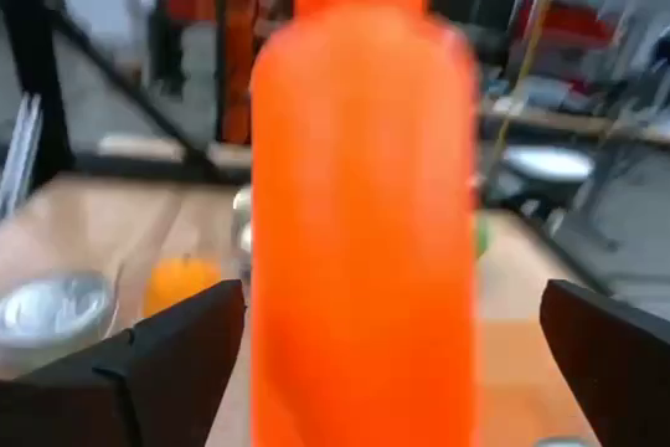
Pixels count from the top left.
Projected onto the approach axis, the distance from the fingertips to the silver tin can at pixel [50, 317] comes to 162 mm.
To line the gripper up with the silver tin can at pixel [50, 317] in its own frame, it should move 241 mm to the left and 116 mm down.
